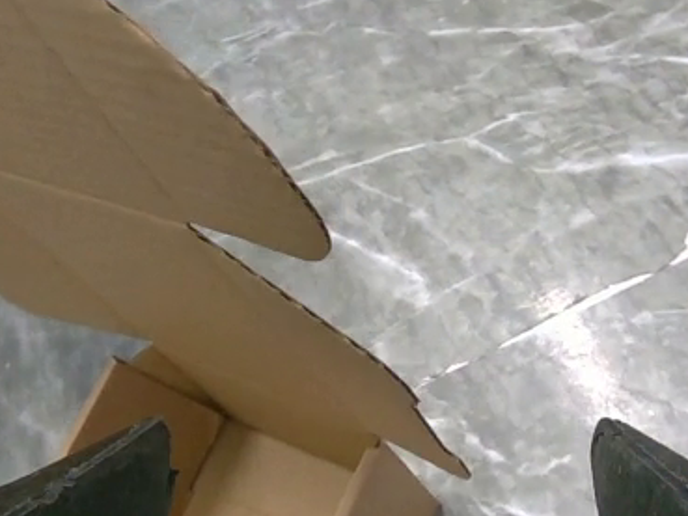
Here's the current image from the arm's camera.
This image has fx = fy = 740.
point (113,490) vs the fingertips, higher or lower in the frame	lower
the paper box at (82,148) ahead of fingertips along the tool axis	3.2 centimetres
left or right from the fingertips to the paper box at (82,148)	left
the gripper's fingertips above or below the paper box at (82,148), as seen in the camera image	below
